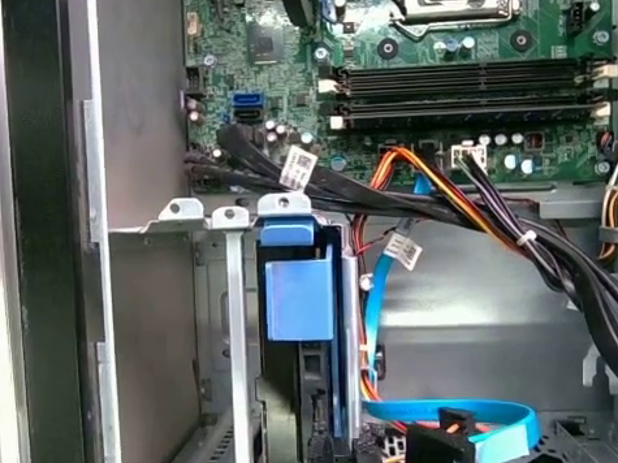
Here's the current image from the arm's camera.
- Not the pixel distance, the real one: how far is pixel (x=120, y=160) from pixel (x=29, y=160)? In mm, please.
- 70 mm
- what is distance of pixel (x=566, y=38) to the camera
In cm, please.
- 29.1 cm
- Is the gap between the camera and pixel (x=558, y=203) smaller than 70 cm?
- yes
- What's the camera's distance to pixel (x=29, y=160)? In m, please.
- 0.156 m
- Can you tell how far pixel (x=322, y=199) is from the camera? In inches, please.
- 9.6 in
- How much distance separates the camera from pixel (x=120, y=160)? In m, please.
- 0.225 m
